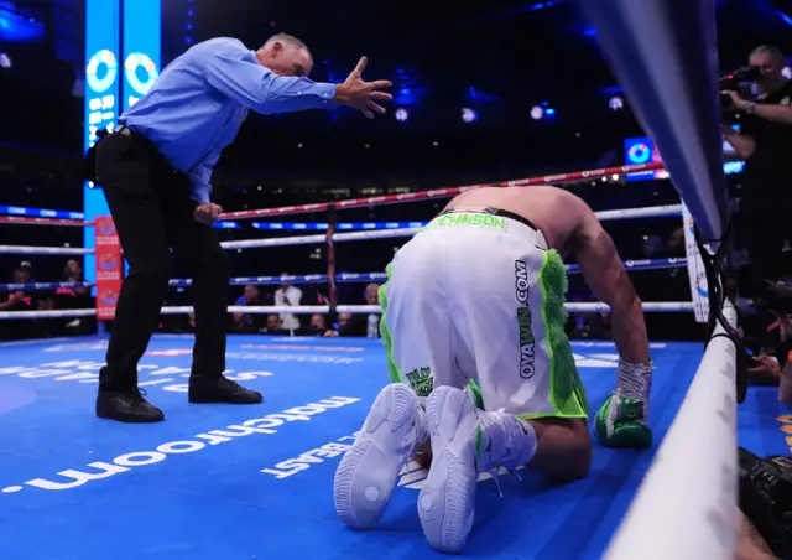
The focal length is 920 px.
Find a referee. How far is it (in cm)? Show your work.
Location: (183, 206)
Opposite edges: (113, 418), (276, 35)
Size in pixels = sqrt((276 - 113)^2 + (418 - 35)^2) = 416 px
True size: about 161.4 cm
Distance = focal length * true size / size in pixels = 920 * 161.4 / 416 = 356.9 cm
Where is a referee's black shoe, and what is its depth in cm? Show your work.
Location: (220, 392)
Opposite edges: (189, 387), (262, 398)
Size in pixels = sqrt((262 - 189)^2 + (398 - 387)^2) = 74 px
True size: about 29.7 cm
Distance = focal length * true size / size in pixels = 920 * 29.7 / 74 = 369.2 cm
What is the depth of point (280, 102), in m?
3.376
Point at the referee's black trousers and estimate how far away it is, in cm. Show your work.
Location: (152, 257)
Opposite edges: (137, 135), (194, 376)
Size in pixels = sqrt((194 - 137)^2 + (376 - 135)^2) = 248 px
True size: about 94.9 cm
Distance = focal length * true size / size in pixels = 920 * 94.9 / 248 = 352.0 cm
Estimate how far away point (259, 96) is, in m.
3.382
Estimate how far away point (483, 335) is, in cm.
252.6
